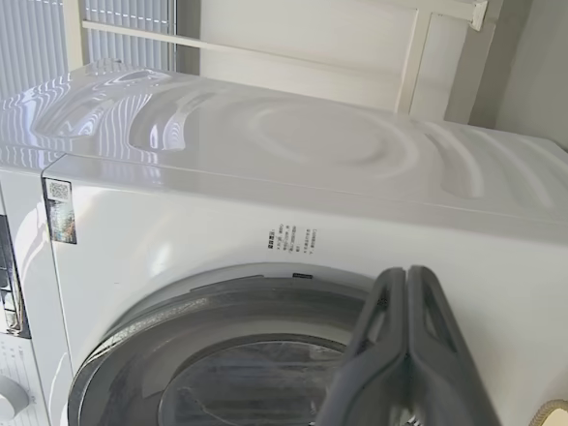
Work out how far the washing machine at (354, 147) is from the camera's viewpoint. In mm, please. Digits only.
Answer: 572
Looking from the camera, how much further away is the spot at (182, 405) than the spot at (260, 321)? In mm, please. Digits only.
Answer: 120
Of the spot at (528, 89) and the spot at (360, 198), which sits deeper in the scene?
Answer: spot at (528, 89)
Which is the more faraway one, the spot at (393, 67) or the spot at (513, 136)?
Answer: spot at (393, 67)
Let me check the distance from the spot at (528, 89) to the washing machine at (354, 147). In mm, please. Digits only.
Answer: 659
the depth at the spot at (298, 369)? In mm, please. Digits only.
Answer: 574
